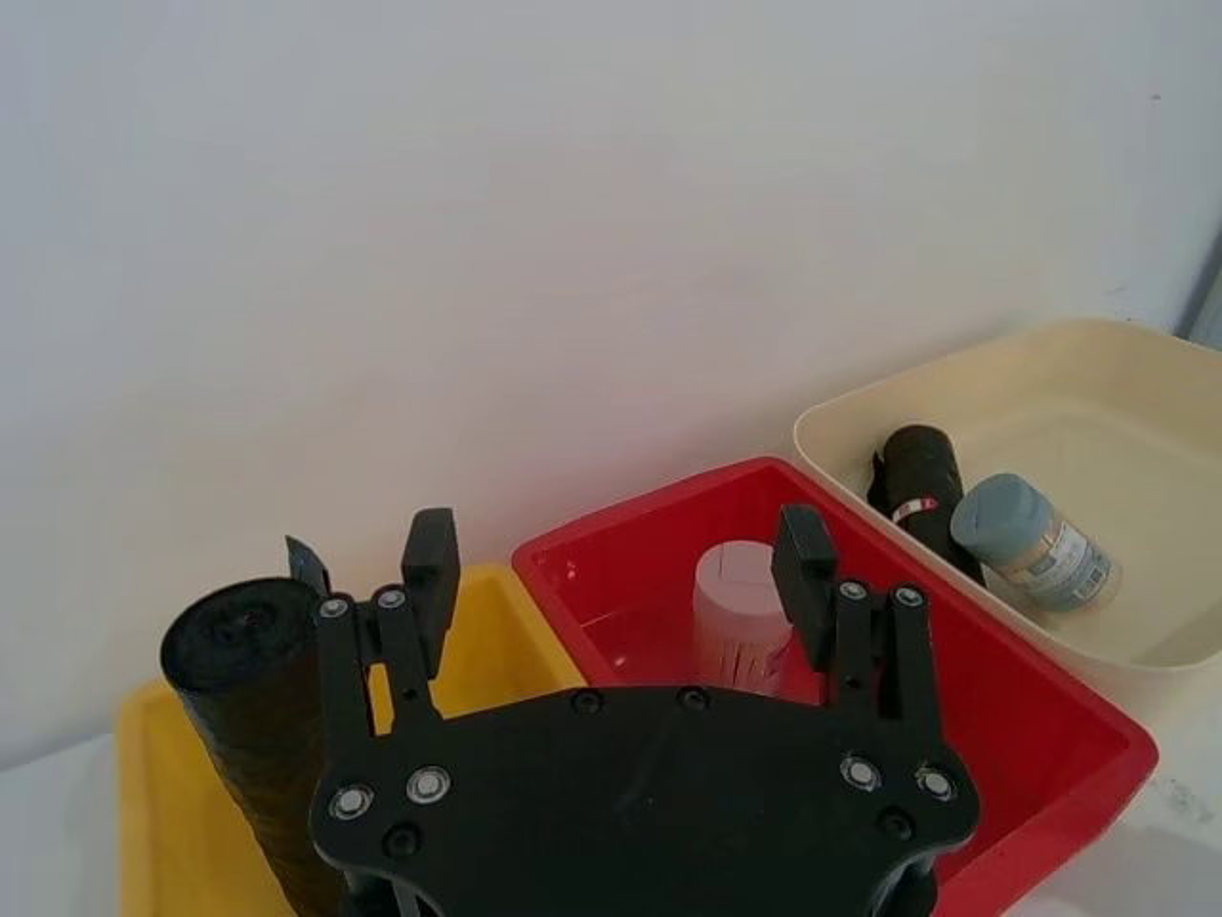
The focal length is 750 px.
Does the grey-blue jar have a width larger than 29 mm? Return a boolean. true
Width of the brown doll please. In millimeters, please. I can't spot any brown doll.
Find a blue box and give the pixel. I can't tell, because I don't see any blue box.
